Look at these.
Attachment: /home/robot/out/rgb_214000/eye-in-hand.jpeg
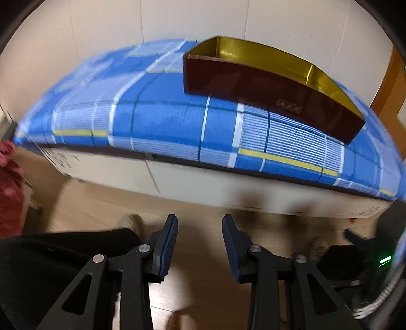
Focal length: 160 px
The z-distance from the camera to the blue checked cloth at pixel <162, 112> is 198 millimeters.
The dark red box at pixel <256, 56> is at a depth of 324 millimeters.
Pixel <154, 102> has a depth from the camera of 200 millimeters.
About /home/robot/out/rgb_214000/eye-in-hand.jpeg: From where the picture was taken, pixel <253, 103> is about 184 millimeters away.
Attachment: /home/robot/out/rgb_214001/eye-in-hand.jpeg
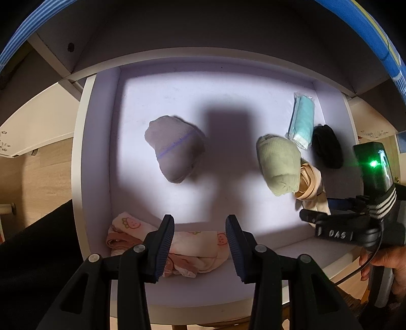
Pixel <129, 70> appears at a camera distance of 233 millimeters.
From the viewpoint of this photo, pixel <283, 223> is 252 millimeters away.
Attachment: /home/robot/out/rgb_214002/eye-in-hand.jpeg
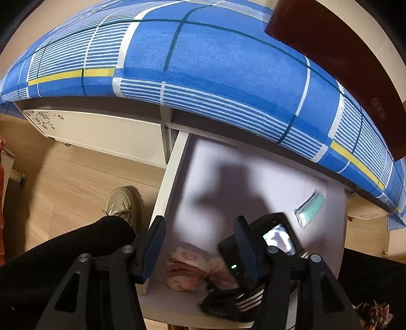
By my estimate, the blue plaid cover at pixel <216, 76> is 81 millimeters from the camera.
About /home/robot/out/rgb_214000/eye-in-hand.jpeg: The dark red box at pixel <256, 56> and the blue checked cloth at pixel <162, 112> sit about 352 millimeters from each other.
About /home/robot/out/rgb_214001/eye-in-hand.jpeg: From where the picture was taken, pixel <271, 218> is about 249 millimeters away.
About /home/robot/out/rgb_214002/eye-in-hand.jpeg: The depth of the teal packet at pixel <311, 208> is 306 millimeters.
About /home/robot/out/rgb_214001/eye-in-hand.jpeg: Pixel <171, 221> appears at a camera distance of 102 millimeters.
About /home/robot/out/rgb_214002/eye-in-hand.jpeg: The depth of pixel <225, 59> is 72 millimeters.
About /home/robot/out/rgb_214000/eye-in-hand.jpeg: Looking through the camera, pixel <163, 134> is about 208 millimeters away.
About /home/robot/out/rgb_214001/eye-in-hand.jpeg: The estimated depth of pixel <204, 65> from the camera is 246 millimeters.
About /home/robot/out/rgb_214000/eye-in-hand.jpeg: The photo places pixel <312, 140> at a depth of 175 millimeters.
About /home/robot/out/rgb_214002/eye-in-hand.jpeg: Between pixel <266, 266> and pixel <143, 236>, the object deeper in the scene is pixel <143, 236>.
